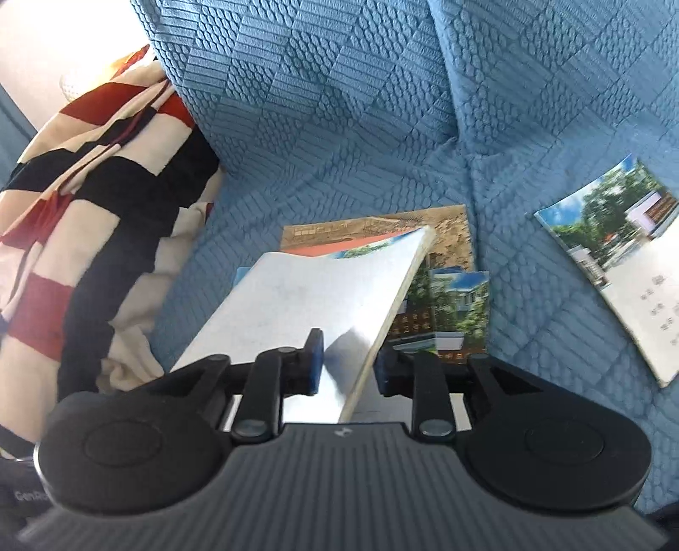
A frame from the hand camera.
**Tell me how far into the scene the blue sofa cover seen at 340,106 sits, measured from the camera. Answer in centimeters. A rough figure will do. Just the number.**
32

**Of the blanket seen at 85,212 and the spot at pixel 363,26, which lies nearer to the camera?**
spot at pixel 363,26

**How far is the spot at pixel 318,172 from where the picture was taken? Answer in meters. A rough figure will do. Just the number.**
0.39

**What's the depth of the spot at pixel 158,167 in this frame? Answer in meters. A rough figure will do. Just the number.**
0.38

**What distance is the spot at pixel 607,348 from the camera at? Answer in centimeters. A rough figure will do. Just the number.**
18

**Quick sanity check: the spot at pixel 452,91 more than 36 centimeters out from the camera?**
Nope

